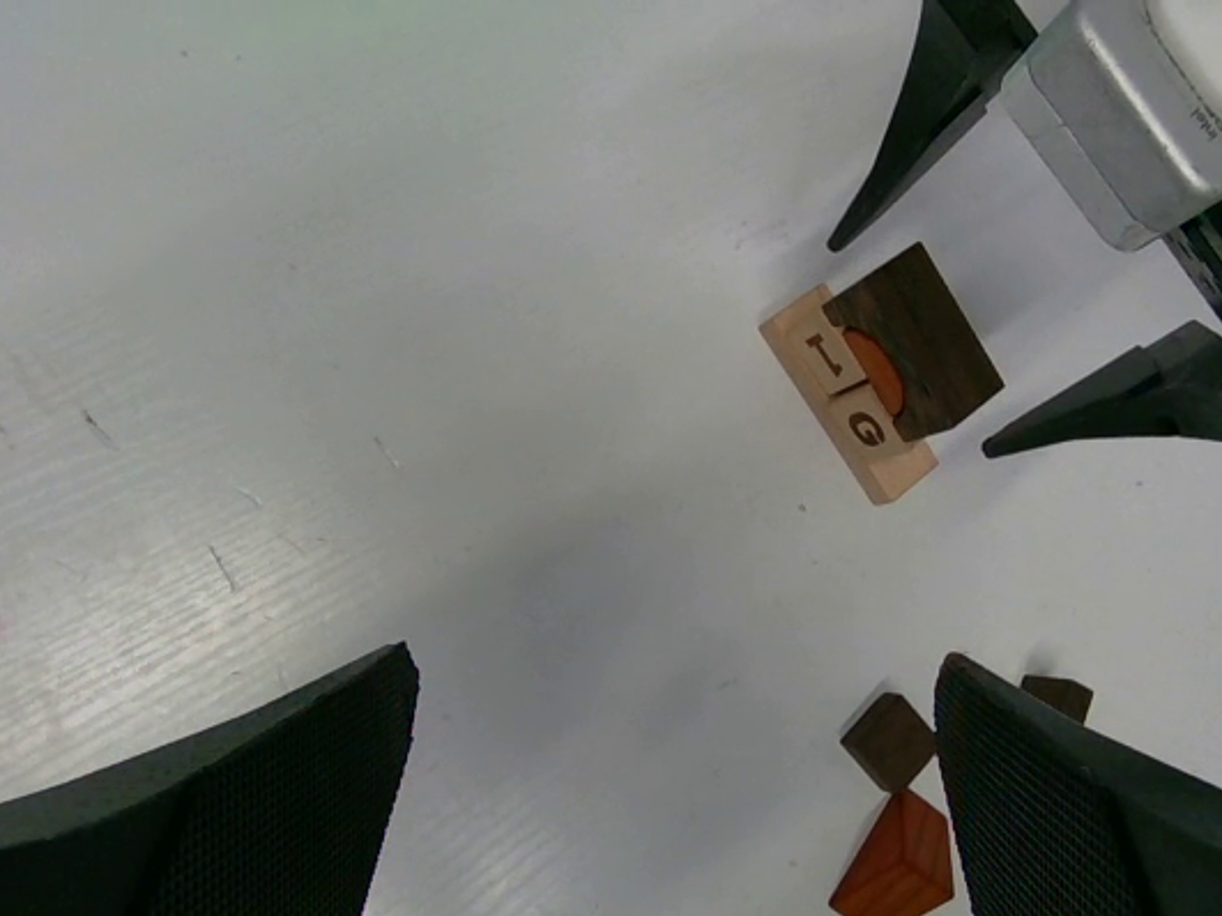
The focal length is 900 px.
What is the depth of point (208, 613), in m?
0.291
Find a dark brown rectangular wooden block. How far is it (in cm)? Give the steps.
Location: (905, 309)
Endpoints: (871, 274), (961, 421)
Apparent size = sqrt((961 - 871)^2 + (421 - 274)^2) = 172 px
Real size ≈ 5.9 cm
Depth = focal length * real size / apparent size = 900 * 5.9 / 172 = 30.9 cm
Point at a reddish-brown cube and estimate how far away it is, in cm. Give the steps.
Location: (900, 875)
Endpoints: (863, 847), (951, 898)
Apparent size = sqrt((951 - 863)^2 + (898 - 847)^2) = 102 px
Real size ≈ 3.8 cm
Depth = focal length * real size / apparent size = 900 * 3.8 / 102 = 33.5 cm
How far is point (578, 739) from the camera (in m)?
0.331
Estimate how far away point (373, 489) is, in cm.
31.1
